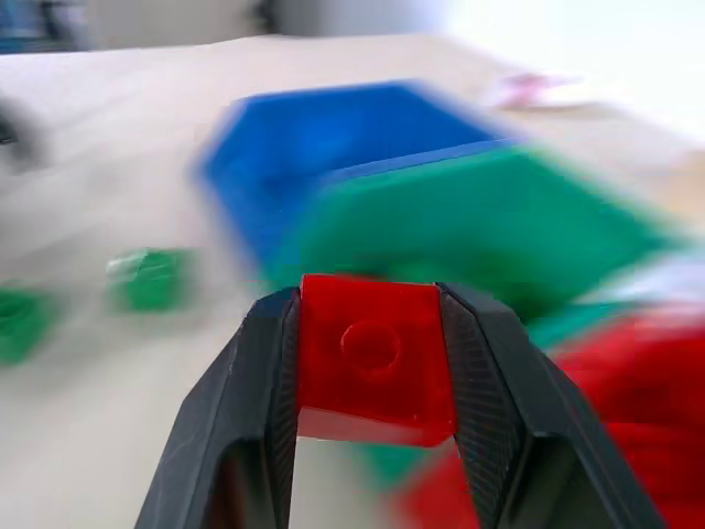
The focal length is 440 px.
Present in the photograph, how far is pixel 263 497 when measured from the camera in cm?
6.1

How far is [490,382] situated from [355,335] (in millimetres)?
32

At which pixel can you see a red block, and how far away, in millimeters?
(376, 357), 89 millimeters

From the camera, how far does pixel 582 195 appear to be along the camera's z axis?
0.837ft

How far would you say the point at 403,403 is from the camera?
85 millimetres

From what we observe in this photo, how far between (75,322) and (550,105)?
60.6cm

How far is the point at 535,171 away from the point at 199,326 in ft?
0.734

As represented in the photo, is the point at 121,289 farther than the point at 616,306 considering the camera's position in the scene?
Yes

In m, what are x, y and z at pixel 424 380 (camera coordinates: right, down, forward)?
(0.016, 0.023, 0.087)

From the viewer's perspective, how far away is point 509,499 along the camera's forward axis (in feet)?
0.201

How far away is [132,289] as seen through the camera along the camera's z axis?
24.0 centimetres

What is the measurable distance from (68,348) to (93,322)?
0.019m

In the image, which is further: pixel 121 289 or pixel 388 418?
pixel 121 289

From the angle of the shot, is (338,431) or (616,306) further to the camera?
(616,306)

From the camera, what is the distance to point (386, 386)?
8.6 cm

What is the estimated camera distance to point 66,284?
25.4cm

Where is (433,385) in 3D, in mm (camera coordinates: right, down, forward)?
(17, 24, 86)

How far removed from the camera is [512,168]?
0.267m
